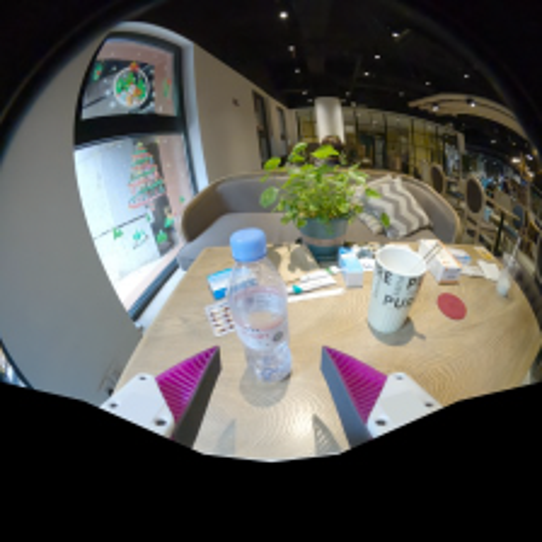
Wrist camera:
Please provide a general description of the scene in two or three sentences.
A wooden table holds a clear plastic bottle with a blue cap, a white cup with dark lettering, a potted green plant and several small boxes. Behind it are a curved sofa with a zigzag-patterned cushion and a window with festive decorations, in what appears to be a café or lounge. Two gripper jaws with magenta inner surfaces extend into view from the bottom.
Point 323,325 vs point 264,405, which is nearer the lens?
Point 264,405
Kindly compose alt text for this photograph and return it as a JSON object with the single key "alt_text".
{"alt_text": "Wide-angle view of a gripper facing a wooden table with a plastic bottle, a printed white cup, a potted plant and small boxes, with a sofa behind."}
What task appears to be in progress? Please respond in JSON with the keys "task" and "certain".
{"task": "The open gripper appears to be approaching the plastic bottle, possibly to grasp it.", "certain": false}
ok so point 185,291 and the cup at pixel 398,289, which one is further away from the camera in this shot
Point 185,291
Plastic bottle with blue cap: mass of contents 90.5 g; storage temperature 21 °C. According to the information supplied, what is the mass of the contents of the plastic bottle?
The mass of the contents of the plastic bottle is 90.5 g.
